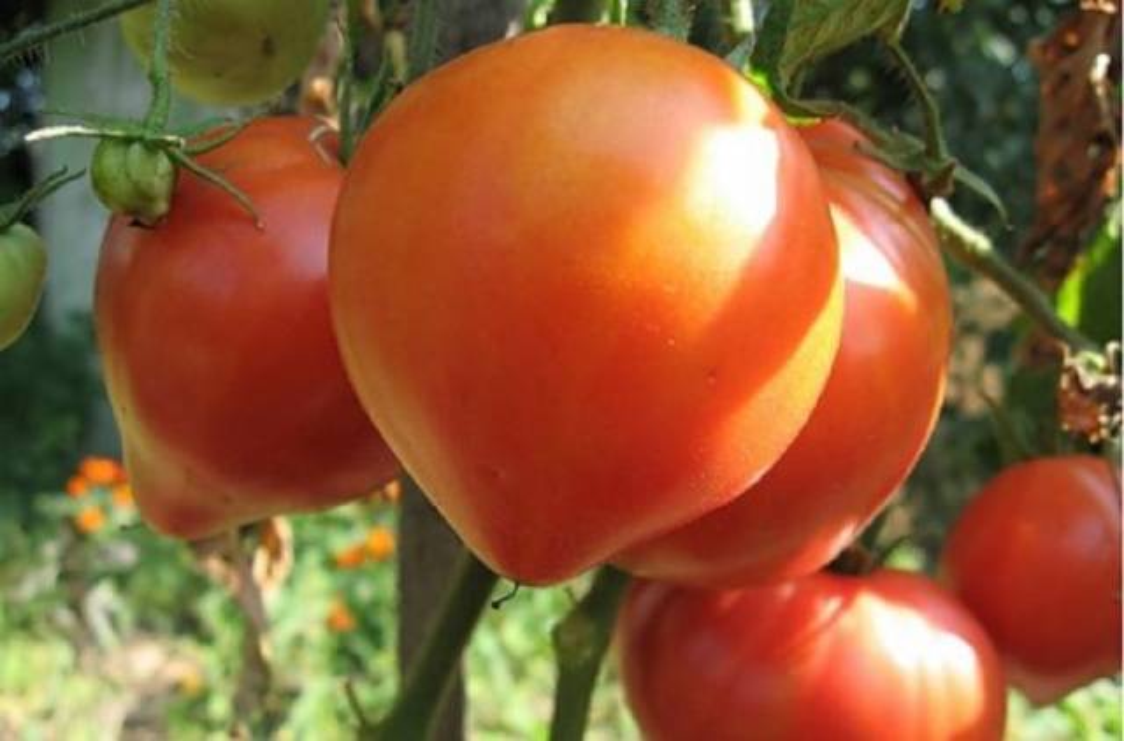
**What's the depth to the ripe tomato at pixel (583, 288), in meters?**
about 0.424 meters

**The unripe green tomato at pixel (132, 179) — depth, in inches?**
about 19.4 inches

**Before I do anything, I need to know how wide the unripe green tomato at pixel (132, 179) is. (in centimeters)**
about 1.9 centimeters

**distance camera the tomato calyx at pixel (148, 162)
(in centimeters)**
about 48.9 centimeters

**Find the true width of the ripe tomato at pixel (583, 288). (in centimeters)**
about 9.5 centimeters

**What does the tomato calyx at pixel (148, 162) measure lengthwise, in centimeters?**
about 4.5 centimeters

